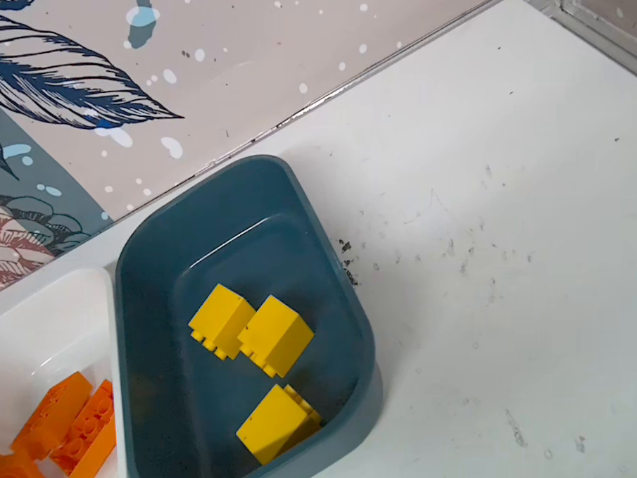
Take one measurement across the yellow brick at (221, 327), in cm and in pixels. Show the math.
Physical size: about 4.5 cm
Endpoints: (206, 348), (242, 298)
Size in pixels = sqrt((242 - 206)^2 + (348 - 298)^2) = 62 px
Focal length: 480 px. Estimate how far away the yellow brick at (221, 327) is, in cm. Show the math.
Distance from the camera = focal length * physical size / size in pixels = 480 * 4.5 / 62 = 34.8 cm
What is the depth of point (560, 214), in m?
0.340
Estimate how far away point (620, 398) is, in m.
0.264
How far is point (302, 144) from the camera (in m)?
0.495
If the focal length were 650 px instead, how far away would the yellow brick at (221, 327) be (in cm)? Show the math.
Distance from the camera = focal length * physical size / size in pixels = 650 * 4.5 / 62 = 47.2 cm
